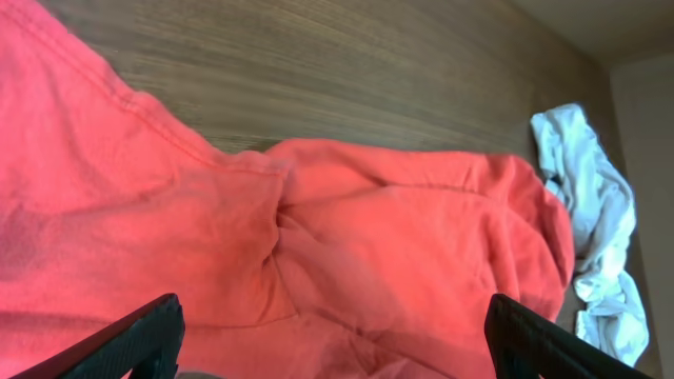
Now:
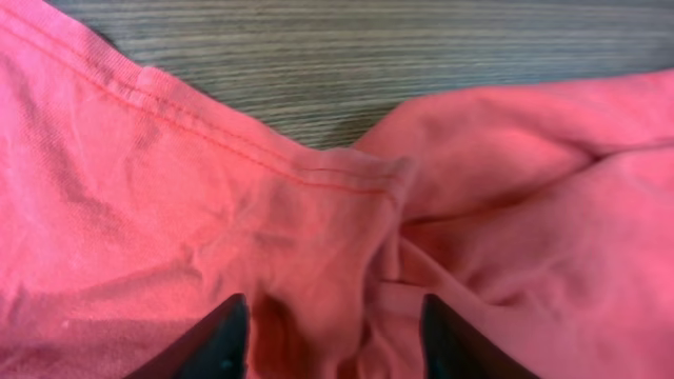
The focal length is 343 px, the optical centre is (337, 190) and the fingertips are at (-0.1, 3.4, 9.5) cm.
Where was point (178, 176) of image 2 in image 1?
[146, 157]
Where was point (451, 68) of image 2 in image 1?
[315, 129]
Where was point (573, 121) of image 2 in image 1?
[374, 167]
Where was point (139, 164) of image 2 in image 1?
[123, 146]
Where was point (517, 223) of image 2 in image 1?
[339, 209]
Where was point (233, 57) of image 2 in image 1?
[190, 96]
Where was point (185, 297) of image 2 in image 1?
[138, 222]
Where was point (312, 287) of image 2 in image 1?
[223, 224]
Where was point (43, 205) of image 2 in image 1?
[51, 158]
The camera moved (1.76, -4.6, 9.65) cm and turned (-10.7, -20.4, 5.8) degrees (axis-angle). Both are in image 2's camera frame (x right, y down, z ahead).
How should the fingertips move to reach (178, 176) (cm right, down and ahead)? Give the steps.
Same point in image 1: (146, 157)
Lens distortion: small
Without the rotation = (146, 157) rotated by (10.7, 20.4, -5.8) degrees = (276, 110)
Disparity in x = 276 − 178 = 98 px
Pixels from centre = 276 − 337 = -61 px
Depth = (focal length × move right − pixels from centre × move ahead) / disparity = (343 × 1.76 − (-61) × 9.65) / 98 = (603.68 − (-588.65)) / 98 = 1192.33 / 98 = 12.2 cm
Right of the camera = (x − centre x) × depth / focal length = (178 − 337) × 12.2 / 343 = -5.7 cm
Down from the camera = (y − centre y) × depth / focal length = (176 − 190) × 12.2 / 343 = -0.5 cm
From the fingertips = (right, down, depth) − fingertips = (-5.7, -0.5, 12.2) − (-0.1, 3.4, 9.5) = (-5.6, -3.9, 2.7) cm
Between the fingers? no
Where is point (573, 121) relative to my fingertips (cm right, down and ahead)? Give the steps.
Same point in image 1: (374, 167)
Lens distortion: small
Without the rotation = (374, 167) rotated by (10.7, 20.4, -5.8) degrees = (506, 83)
Disparity in x = 506 − 573 = -67 px
Pixels from centre = 506 − 337 = 169 px
Depth = (focal length × move right − pixels from centre × move ahead) / disparity = (343 × 1.76 − 169 × 9.65) / (-67) = (603.68 − 1630.85) / (-67) = -1027.17 / (-67) = 15.3 cm
Right of the camera = (x − centre x) × depth / focal length = (573 − 337) × 15.3 / 343 = 10.5 cm
Down from the camera = (y − centre y) × depth / focal length = (121 − 190) × 15.3 / 343 = -3.1 cm
From the fingertips = (right, down, depth) − fingertips = (10.5, -3.1, 15.3) − (-0.1, 3.4, 9.5) = (10.6, -6.5, 5.8) cm
Between the fingers? no
